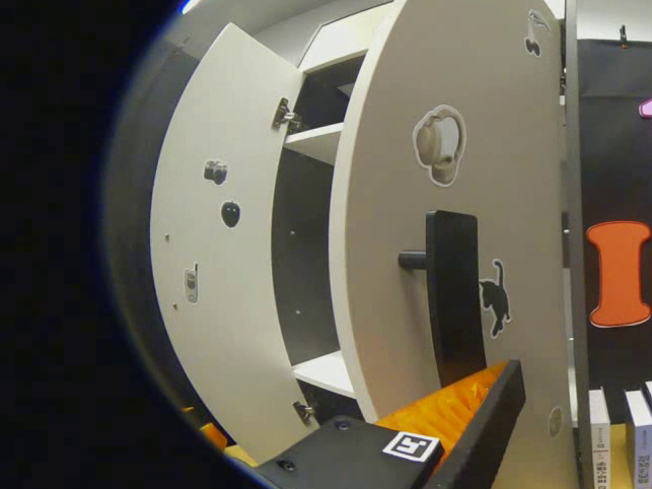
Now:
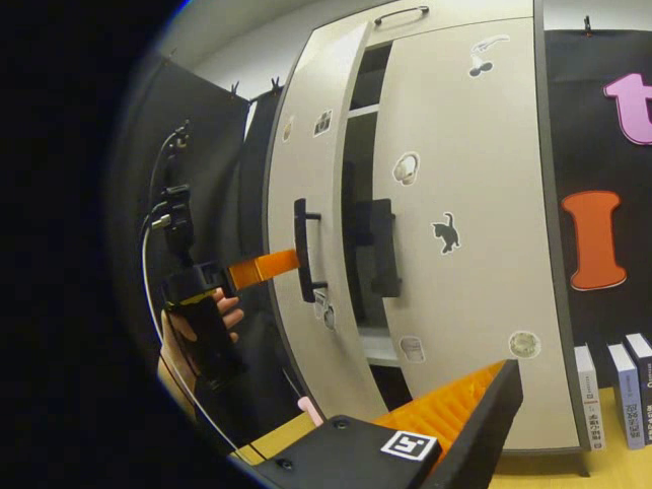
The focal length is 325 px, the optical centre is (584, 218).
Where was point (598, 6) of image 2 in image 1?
[634, 16]
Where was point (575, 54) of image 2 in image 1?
[609, 67]
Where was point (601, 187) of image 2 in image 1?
[631, 217]
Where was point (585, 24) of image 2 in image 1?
[621, 35]
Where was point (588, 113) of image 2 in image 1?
[621, 133]
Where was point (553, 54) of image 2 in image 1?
[585, 65]
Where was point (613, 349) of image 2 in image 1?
[631, 395]
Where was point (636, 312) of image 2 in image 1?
out of view
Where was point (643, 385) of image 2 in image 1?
out of view
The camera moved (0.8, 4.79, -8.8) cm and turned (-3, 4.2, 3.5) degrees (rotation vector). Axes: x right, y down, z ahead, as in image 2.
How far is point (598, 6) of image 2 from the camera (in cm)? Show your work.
Same point in image 1: (634, 16)
Lens distortion: too large to triangulate
Depth by eye ≈ 130.6 cm
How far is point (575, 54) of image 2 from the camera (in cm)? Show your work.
Same point in image 1: (609, 67)
Lens distortion: too large to triangulate
Depth by eye ≈ 98.0 cm
